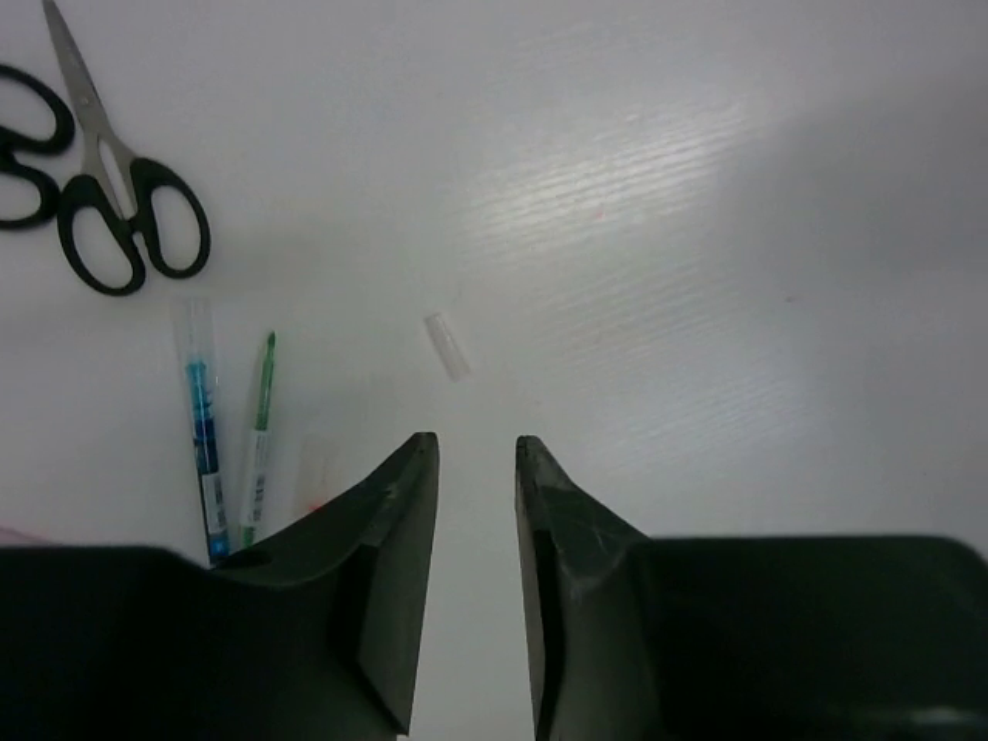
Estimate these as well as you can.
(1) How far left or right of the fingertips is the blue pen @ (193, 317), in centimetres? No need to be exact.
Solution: 13cm left
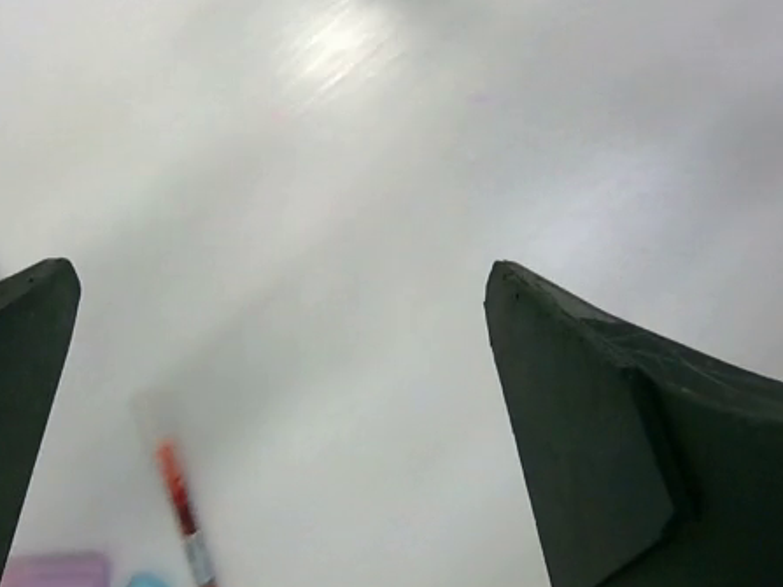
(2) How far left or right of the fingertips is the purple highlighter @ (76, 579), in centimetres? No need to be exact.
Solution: 12cm left
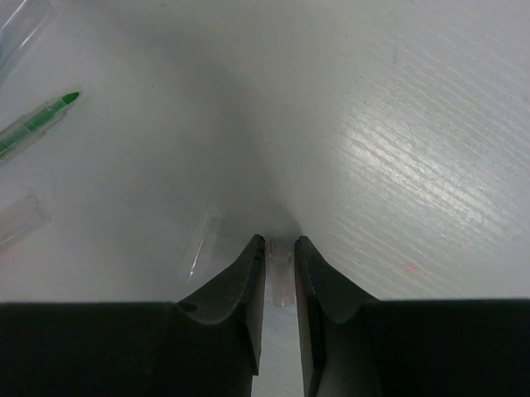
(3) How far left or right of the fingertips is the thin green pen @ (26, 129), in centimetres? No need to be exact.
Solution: 11cm left
